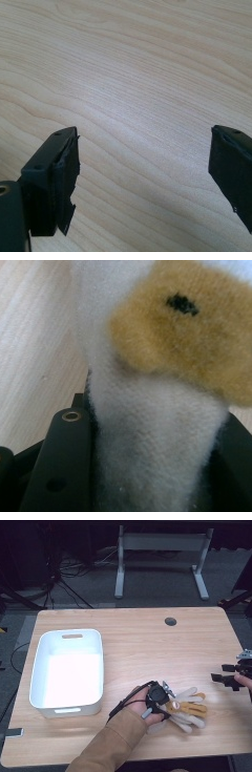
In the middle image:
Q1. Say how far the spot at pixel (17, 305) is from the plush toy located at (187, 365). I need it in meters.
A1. 0.112 m

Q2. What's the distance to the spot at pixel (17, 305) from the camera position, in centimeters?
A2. 12.9 cm

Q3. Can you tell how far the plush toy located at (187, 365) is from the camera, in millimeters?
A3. 63 mm

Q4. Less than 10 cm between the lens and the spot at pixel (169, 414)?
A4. yep

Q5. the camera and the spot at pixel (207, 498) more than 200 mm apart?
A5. nope

